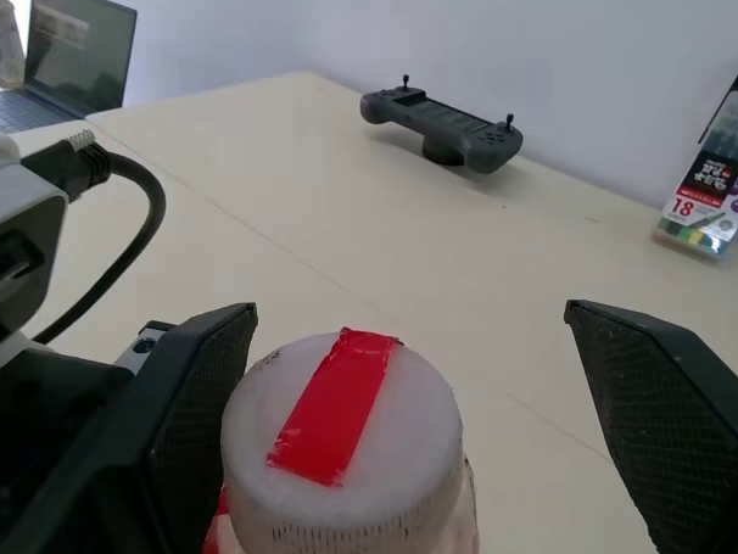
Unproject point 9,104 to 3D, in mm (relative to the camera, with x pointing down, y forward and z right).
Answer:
(-354, 960, -736)

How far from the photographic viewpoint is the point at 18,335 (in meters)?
0.121

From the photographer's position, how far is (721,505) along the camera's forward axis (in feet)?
0.200

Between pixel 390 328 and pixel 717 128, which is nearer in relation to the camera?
pixel 390 328

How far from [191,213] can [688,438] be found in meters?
0.444

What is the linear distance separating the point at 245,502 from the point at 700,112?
2.046ft

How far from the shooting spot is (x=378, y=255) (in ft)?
1.418

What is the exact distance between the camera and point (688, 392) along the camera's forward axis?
67 millimetres

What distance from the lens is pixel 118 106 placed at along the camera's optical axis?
0.883 meters

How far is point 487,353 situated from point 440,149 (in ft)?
1.052

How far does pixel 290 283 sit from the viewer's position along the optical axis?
1.267ft

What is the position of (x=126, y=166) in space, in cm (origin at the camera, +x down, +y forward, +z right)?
(-3.4, 14.6, -7.5)

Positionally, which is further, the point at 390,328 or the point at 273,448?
the point at 390,328

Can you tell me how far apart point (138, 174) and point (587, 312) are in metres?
0.141

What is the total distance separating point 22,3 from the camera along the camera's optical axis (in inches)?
40.25

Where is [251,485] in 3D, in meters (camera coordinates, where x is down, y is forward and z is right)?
(0.027, 0.063, -0.015)

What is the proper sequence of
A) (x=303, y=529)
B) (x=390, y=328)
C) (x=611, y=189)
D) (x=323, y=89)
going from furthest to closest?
(x=323, y=89)
(x=611, y=189)
(x=390, y=328)
(x=303, y=529)

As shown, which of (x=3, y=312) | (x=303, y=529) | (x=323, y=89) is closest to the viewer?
(x=303, y=529)

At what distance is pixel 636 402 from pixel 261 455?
60mm

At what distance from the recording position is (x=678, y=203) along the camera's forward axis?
0.488m

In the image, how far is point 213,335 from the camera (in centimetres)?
8.0

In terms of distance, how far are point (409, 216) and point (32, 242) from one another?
0.411 m

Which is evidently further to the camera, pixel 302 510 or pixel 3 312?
pixel 3 312
